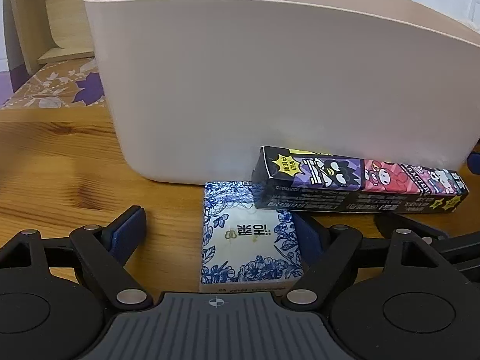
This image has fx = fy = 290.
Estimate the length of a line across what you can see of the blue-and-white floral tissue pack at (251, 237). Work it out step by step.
Physical span ≈ 4.3 cm
Edges: (202, 236), (296, 238)
Span in pixels = √((296 - 202)² + (238 - 236)²) = 94 px
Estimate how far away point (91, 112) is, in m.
0.262
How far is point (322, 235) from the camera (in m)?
0.102
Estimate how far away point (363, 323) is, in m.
0.047
